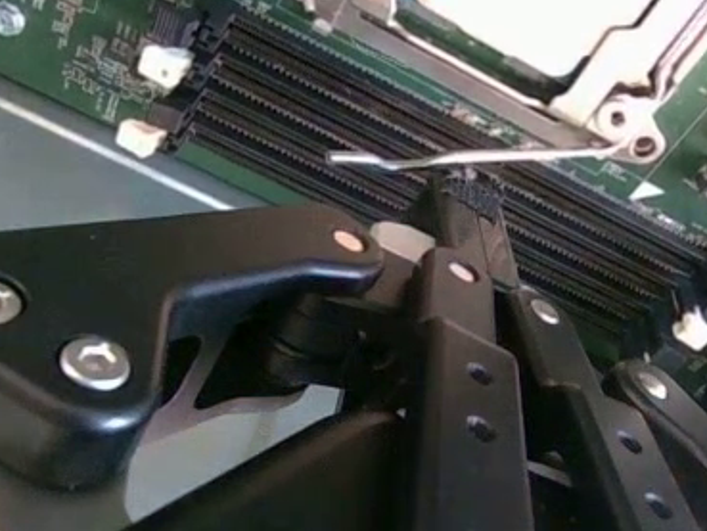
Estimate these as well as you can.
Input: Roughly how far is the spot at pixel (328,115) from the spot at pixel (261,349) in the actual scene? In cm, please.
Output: Around 9 centimeters.
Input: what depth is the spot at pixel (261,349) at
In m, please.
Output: Around 0.11 meters.
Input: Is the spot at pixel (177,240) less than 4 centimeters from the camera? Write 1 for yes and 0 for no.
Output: 0
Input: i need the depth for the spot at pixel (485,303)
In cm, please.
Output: Around 12 centimeters.
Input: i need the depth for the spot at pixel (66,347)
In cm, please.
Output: Around 7 centimeters.
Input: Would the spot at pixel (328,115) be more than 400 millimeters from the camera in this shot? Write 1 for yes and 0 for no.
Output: 0
